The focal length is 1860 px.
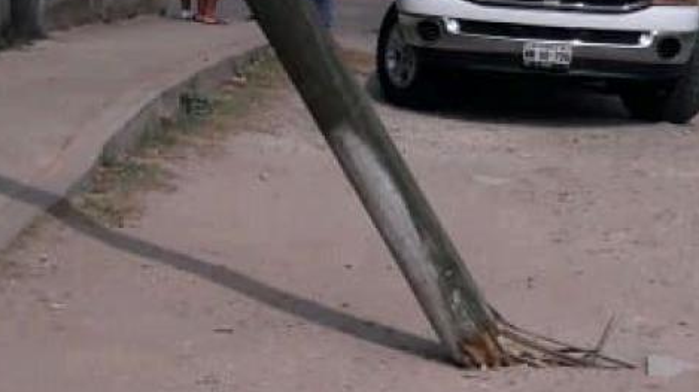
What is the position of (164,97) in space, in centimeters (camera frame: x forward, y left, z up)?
(1113, 110, 59)

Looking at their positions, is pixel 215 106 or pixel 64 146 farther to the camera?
pixel 215 106

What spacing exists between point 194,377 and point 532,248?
2.68m

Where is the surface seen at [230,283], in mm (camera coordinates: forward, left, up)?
(7411, 472, -349)

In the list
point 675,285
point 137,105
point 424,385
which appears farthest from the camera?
point 137,105

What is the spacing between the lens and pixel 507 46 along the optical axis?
11965mm

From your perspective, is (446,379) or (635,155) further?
(635,155)

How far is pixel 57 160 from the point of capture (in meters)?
8.80

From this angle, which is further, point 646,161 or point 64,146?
point 646,161

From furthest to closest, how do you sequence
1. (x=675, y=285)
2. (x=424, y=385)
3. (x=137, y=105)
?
(x=137, y=105)
(x=675, y=285)
(x=424, y=385)

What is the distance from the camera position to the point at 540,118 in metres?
13.0

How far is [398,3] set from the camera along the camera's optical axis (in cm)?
1238

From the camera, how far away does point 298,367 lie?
638 centimetres

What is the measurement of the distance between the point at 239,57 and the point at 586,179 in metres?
4.31

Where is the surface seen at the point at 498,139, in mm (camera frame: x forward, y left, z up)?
(11861, -954, 362)

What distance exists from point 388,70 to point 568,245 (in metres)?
4.61

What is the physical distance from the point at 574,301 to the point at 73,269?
200 cm

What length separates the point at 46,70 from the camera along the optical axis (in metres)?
11.8

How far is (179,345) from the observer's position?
21.5ft

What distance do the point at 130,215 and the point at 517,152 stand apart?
3531mm

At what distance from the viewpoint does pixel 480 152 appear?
1123cm

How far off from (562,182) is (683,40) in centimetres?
237

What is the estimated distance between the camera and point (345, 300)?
24.0ft
